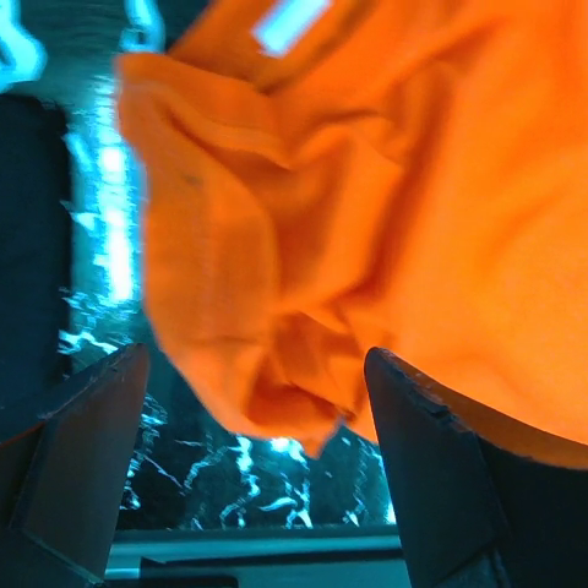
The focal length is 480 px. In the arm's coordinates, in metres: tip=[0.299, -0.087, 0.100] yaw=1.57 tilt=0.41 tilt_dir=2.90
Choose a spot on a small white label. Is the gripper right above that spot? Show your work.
Small white label: pixel (278, 43)
Going straight down, the gripper lands at: (247, 301)
Gap right in the image ≈ 0.015 m
Gap up in the image ≈ 0.090 m
Image right, in the arm's axes = (cos(yaw), sin(yaw)) = (cos(1.57), sin(1.57)) = (0.001, 1.000)
Image up, in the arm's axes = (-sin(yaw), cos(yaw)) = (-1.000, 0.001)
Move = gap right × image right + gap up × image up = 0.015 × (0.001, 1.000) + 0.090 × (-1.000, 0.001) = (-0.090, 0.015) m
Target = tip + move = (0.299, -0.087) + (-0.090, 0.015) = (0.209, -0.072) m
Distance to move = √((-0.090)² + 0.015²) = 0.091 m
Lined up (within 0.02 m)? 0.091 ≥ 0.02, so no
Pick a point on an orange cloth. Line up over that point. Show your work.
Orange cloth: pixel (423, 186)
Going straight down, the gripper lands at: (247, 301)
Gap right in the image ≈ 0.076 m
Gap up in the image ≈ 0.038 m
Image right, in the arm's axes = (cos(yaw), sin(yaw)) = (cos(1.57), sin(1.57)) = (0.001, 1.000)
Image up, in the arm's axes = (-sin(yaw), cos(yaw)) = (-1.000, 0.001)
Move = gap right × image right + gap up × image up = 0.076 × (0.001, 1.000) + 0.038 × (-1.000, 0.001) = (-0.038, 0.076) m
Target = tip + move = (0.299, -0.087) + (-0.038, 0.076) = (0.261, -0.011) m
Distance to move = √((-0.038)² + 0.076²) = 0.085 m
Already lined up (within 0.02 m)? 0.085 ≥ 0.02, so no
